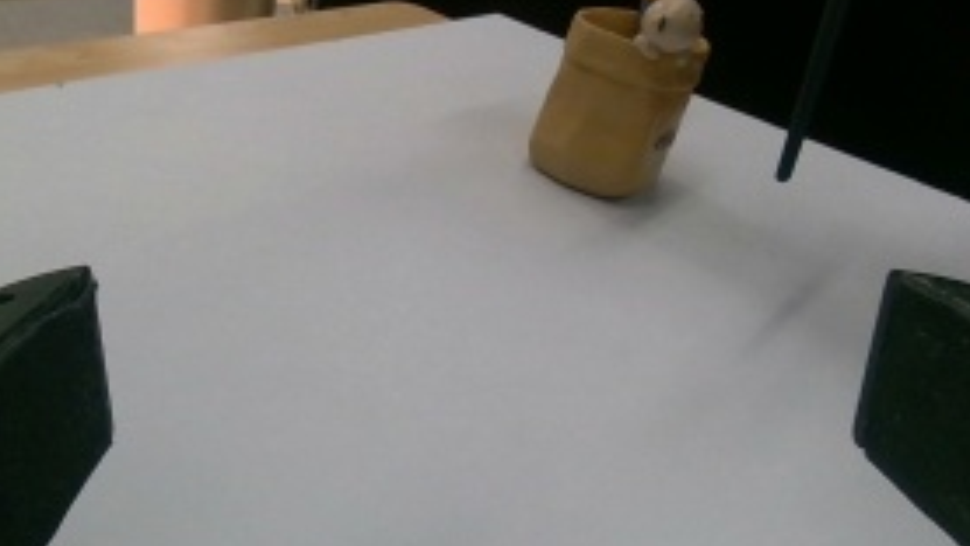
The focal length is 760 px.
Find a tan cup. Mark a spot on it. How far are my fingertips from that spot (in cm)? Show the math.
Where the fingertips would meet: at (466, 330), depth ≈ 11.4 cm
Tan cup: at (618, 99), depth ≈ 36.4 cm
Ahead = object depth - fingertip depth = 36.4 - 11.4 = 25.0 cm
Right of the fingertips ≈ 9.4 cm
Down from the fingertips ≈ -9.4 cm
Total distance = √(ahead² + right² + down²) = √(25.0² + 9.4² + (-9.4)²) = 28.3 cm
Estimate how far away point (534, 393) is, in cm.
25.6
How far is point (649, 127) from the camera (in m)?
0.369
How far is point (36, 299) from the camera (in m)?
0.080
